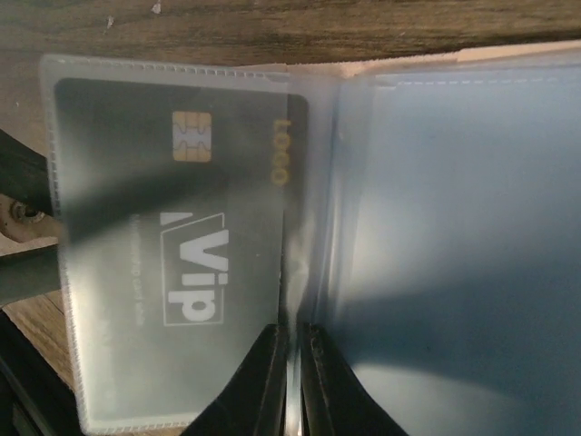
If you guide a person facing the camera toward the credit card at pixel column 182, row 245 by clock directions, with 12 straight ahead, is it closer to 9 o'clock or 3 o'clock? 3 o'clock.
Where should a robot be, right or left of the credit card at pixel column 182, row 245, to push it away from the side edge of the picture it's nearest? Left.
